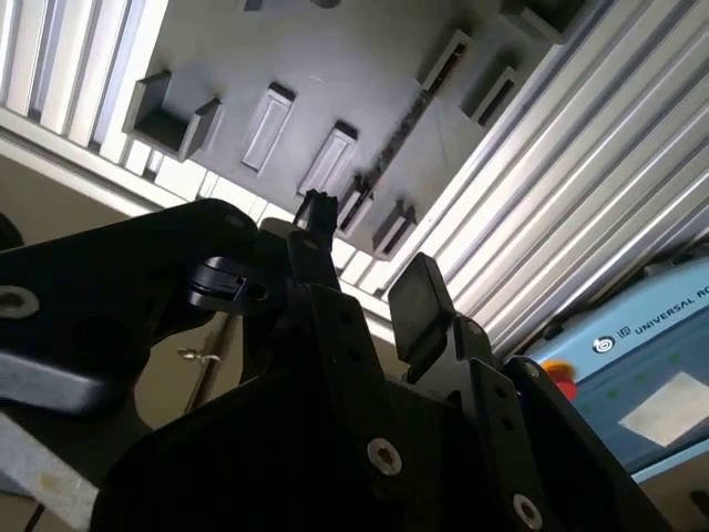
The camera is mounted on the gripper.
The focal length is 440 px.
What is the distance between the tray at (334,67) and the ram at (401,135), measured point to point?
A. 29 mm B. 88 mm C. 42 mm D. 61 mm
D.
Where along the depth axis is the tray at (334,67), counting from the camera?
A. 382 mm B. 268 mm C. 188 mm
B.
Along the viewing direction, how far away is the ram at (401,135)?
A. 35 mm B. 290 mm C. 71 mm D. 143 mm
B.
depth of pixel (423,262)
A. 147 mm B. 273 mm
A.
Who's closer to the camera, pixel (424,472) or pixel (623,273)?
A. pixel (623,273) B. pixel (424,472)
B.
